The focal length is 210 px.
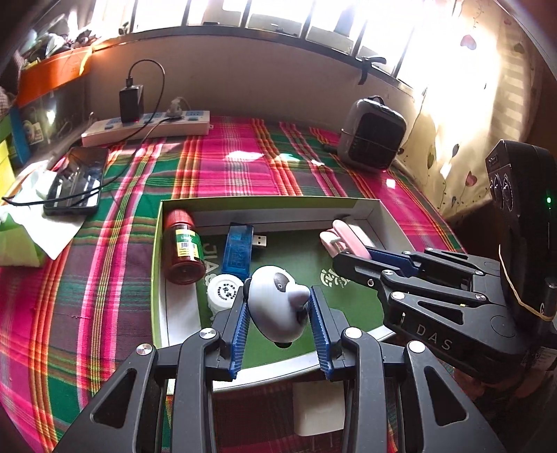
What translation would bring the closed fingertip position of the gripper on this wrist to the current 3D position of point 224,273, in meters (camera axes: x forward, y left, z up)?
(0.023, 0.039, 0.008)

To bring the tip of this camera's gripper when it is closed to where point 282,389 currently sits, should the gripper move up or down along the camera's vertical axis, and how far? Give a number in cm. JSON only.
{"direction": "down", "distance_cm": 6.9}

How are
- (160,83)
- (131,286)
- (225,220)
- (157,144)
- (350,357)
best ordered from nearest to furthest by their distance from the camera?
(350,357) → (131,286) → (225,220) → (157,144) → (160,83)

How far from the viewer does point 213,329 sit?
7.8cm

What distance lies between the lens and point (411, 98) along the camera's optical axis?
0.45m

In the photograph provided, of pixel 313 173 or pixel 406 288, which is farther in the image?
pixel 313 173

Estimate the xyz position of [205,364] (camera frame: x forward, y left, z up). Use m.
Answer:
(0.062, 0.025, -0.044)

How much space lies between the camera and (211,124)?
367 mm

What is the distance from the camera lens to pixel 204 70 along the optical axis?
0.35m

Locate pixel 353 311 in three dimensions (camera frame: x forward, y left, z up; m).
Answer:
(0.172, -0.067, -0.066)

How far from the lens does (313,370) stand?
103 mm

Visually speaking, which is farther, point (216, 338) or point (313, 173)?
point (313, 173)

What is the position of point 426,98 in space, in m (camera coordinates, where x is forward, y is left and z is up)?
(0.393, -0.412, 0.385)

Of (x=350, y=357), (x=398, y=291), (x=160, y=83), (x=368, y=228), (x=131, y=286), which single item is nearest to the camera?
(x=350, y=357)

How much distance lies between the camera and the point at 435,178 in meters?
0.47

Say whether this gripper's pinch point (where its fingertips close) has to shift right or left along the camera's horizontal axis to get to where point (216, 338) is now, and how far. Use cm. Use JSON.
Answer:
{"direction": "left", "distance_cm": 2.3}

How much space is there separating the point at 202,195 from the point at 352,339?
0.682 feet

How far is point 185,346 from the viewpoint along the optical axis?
0.07m

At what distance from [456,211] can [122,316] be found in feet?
2.47

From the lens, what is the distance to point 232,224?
0.18 metres

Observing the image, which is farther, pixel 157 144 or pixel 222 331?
pixel 157 144

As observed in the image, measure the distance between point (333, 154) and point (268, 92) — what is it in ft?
0.72

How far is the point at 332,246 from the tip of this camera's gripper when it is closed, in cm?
6.3

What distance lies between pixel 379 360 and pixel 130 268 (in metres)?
0.18

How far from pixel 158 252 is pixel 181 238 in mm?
21

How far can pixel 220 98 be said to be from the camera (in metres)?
0.41

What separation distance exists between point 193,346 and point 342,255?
11.8 cm
